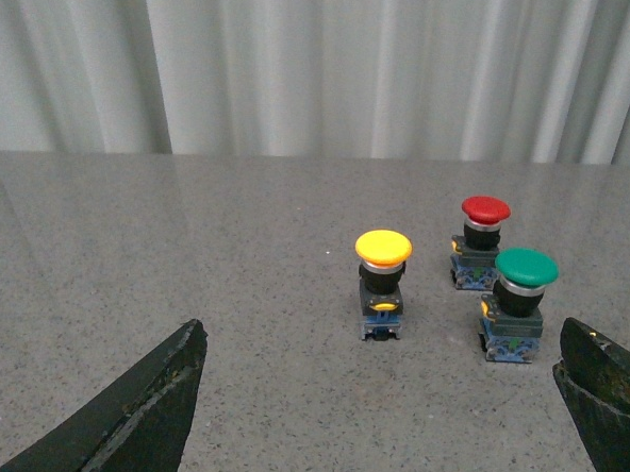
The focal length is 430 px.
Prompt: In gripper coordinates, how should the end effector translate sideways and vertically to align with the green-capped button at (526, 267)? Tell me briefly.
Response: Move 0.111 meters to the right and 0.082 meters down.

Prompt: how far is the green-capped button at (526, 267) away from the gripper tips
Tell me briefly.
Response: Distance is 0.201 meters.

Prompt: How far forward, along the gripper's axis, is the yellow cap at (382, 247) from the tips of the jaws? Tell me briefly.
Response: Something like 0.174 meters.

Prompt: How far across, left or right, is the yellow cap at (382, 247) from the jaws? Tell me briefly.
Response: It comes to 0.022 meters to the right.

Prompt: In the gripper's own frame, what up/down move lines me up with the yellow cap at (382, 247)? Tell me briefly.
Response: Go 0.084 meters down.

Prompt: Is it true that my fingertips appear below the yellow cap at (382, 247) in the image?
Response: Yes.

